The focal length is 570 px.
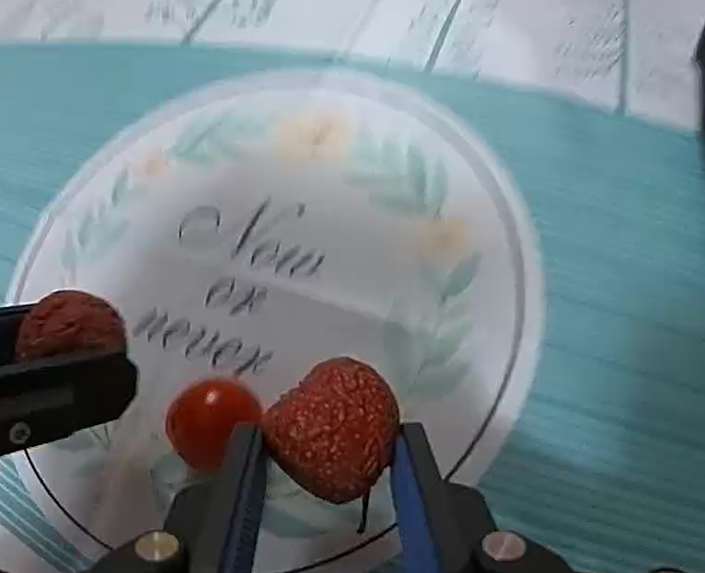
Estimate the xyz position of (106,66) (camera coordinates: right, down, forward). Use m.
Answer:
(-0.128, -0.117, 0.260)

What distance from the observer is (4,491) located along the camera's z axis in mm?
163

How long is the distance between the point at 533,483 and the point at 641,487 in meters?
0.032

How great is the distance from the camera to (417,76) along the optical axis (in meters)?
0.215

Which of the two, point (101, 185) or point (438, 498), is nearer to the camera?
point (438, 498)

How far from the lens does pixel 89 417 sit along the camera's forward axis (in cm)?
11.5

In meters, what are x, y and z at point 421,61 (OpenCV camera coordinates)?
(0.029, -0.093, 0.219)

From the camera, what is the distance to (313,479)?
10.7 cm

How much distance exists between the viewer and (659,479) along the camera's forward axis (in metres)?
0.134

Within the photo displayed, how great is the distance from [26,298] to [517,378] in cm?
18.5

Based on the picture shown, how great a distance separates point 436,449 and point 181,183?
0.138 metres

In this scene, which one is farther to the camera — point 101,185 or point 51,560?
point 101,185

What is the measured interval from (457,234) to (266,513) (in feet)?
0.343

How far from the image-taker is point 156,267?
0.637ft

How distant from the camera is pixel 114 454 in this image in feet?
0.540

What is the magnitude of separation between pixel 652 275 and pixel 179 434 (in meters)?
0.150

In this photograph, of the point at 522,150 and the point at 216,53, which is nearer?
the point at 522,150

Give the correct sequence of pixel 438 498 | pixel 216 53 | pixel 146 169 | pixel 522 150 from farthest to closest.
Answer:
pixel 216 53
pixel 146 169
pixel 522 150
pixel 438 498

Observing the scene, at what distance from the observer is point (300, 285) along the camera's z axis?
181mm

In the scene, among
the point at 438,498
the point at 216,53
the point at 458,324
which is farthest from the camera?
the point at 216,53

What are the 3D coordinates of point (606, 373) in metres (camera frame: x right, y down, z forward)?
(0.074, 0.025, 0.151)

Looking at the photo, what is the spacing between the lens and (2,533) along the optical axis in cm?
15.7
